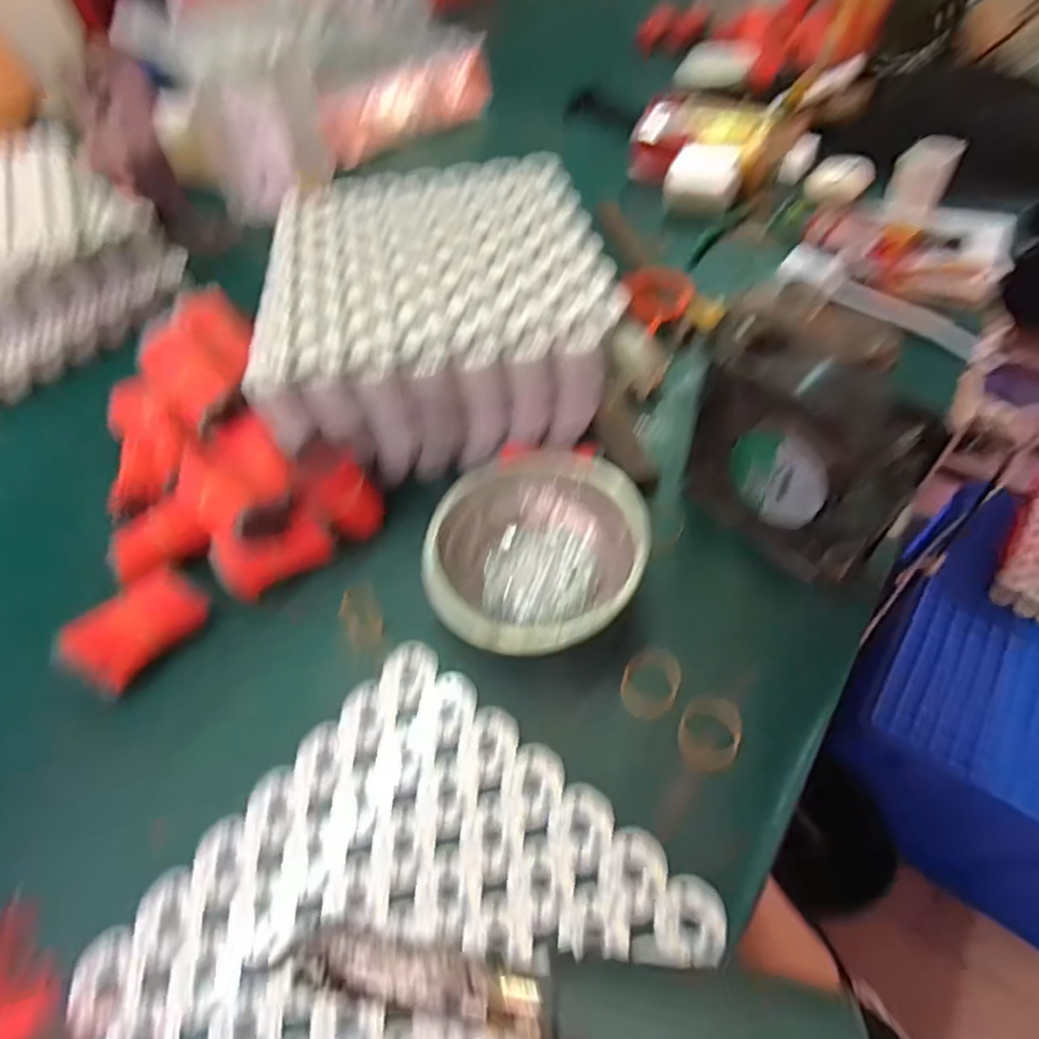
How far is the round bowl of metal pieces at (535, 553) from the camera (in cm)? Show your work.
Edge pixels: (422, 550), (650, 550)
Real span ≈ 14.1 cm
Apparent span = 650 - 422 = 228 px
Focal length ≈ 610 px
Depth = focal length × real span / apparent span = 610 × 14.1 / 228 = 37.7 cm
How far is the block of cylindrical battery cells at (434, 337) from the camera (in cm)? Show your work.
Edge pixels: (256, 313), (624, 313)
Real span ≈ 27.5 cm
Apparent span = 624 - 256 = 368 px
Depth = focal length × real span / apparent span = 610 × 27.5 / 368 = 45.6 cm
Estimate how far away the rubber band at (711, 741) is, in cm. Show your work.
Edge pixels: (710, 695), (710, 773)
Real span ≈ 4.2 cm
Apparent span = 773 - 695 = 78 px
Depth = focal length × real span / apparent span = 610 × 4.2 / 78 = 32.8 cm
